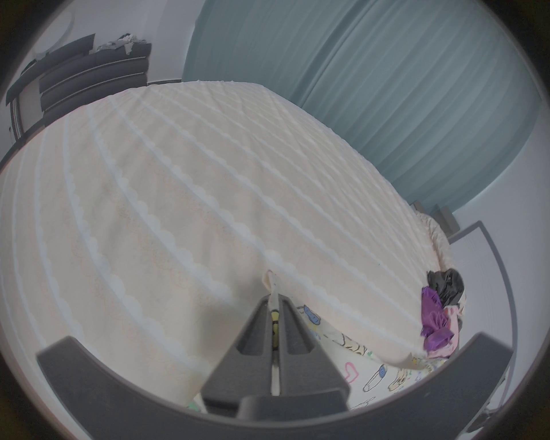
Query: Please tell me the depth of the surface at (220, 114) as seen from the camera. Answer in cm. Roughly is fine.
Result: ~35 centimeters.
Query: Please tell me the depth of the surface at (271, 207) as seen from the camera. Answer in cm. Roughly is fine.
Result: ~25 centimeters.
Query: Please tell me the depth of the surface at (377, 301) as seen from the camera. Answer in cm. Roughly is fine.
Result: ~24 centimeters.
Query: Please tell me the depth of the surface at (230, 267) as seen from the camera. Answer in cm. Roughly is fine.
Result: ~17 centimeters.
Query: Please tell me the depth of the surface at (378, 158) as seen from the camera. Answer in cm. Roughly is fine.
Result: ~103 centimeters.
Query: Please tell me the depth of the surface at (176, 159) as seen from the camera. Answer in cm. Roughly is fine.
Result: ~21 centimeters.
